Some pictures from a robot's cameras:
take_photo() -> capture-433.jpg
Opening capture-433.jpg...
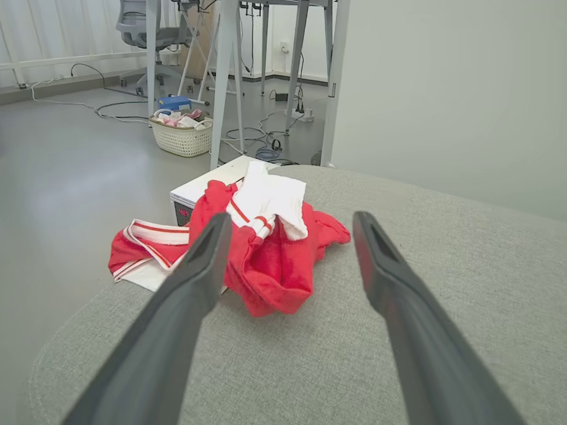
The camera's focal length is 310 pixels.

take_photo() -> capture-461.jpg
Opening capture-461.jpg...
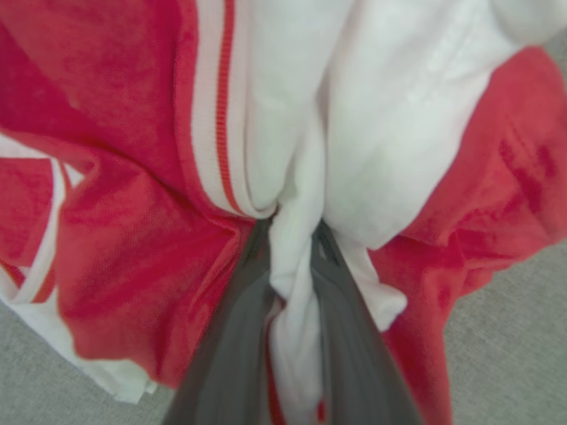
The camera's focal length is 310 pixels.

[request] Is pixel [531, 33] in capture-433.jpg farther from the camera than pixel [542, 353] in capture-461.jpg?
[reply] yes
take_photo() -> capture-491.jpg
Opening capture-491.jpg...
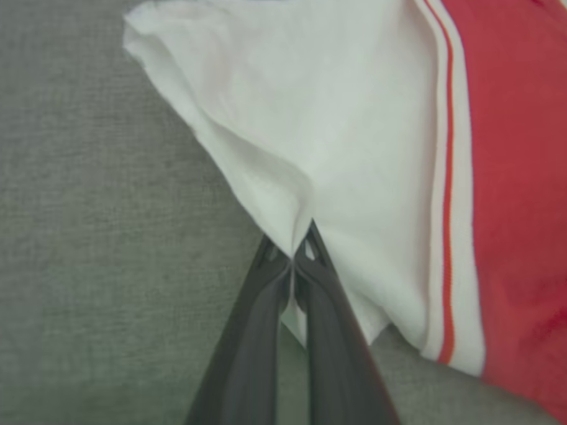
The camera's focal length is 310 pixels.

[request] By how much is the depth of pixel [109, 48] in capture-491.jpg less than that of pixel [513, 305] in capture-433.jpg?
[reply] 16.2 cm
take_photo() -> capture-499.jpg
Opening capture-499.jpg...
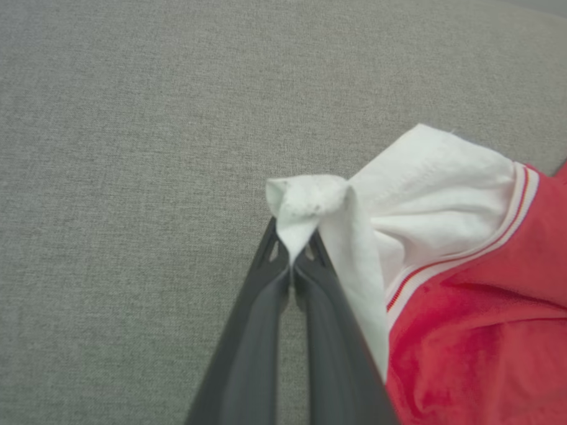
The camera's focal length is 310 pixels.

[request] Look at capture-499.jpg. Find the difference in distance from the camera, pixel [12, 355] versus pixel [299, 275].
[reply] 5.4 cm
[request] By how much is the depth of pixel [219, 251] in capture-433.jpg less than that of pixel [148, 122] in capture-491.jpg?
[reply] 2.1 cm
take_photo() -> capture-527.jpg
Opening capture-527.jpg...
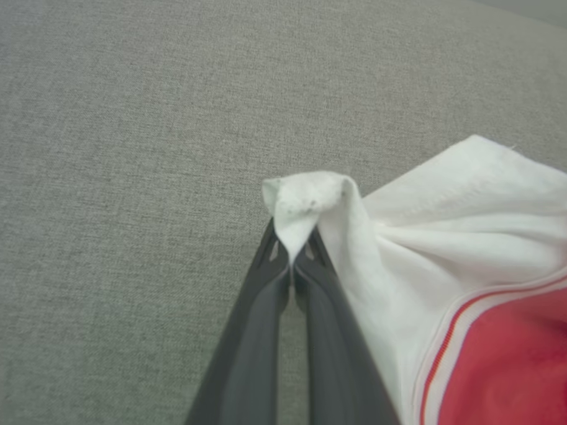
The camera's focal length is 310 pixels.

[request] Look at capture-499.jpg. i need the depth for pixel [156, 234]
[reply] 15.7 cm
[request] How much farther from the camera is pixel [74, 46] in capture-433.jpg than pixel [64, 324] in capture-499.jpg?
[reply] 214.3 cm
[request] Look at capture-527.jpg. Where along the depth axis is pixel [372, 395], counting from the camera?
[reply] 5.4 cm
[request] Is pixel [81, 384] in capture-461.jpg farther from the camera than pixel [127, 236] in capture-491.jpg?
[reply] yes
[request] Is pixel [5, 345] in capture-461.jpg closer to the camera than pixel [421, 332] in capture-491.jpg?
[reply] no
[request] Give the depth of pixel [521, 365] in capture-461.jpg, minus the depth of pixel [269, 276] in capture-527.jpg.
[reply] 3.5 cm
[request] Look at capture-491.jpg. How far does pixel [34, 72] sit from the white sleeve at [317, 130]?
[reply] 11.1 cm
